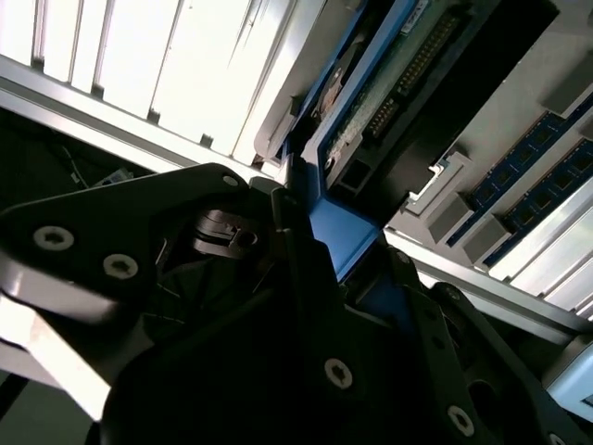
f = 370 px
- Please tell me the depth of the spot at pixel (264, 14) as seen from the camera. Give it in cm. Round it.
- Depth: 22 centimeters.
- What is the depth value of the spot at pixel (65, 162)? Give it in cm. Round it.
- 118 centimeters or so.
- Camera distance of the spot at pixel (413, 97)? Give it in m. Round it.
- Depth: 0.10 meters.
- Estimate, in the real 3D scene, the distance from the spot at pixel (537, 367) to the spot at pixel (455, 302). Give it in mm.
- That's roughly 343 millimeters.
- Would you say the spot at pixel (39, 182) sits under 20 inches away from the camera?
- no
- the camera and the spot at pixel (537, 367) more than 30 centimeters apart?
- yes
